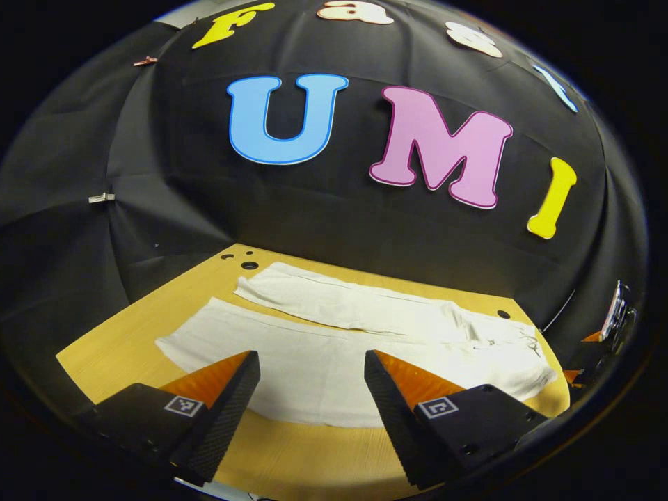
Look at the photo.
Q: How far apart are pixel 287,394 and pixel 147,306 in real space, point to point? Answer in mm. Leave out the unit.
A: 401
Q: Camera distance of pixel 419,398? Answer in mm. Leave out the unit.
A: 83
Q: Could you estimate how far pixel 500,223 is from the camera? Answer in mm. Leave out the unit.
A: 489
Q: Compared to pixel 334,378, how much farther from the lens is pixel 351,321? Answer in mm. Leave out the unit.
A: 156
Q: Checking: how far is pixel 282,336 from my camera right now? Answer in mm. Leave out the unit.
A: 391
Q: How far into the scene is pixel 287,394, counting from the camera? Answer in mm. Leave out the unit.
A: 268
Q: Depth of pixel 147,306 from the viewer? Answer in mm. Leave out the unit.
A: 375
